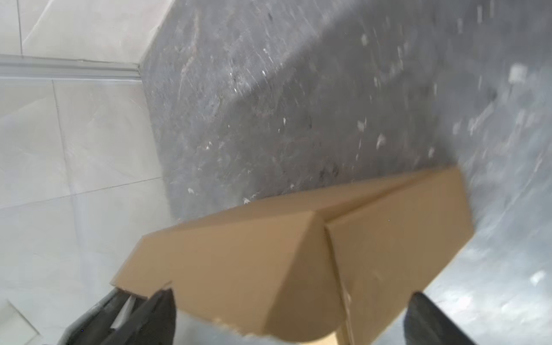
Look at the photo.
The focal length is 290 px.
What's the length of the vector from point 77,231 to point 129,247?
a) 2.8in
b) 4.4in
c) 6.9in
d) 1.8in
b
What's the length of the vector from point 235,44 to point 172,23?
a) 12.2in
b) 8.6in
b
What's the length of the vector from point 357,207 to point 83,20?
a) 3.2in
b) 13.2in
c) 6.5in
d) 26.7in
d
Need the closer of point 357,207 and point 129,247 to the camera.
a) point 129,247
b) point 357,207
b
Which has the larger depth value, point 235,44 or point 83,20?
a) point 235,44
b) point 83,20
b
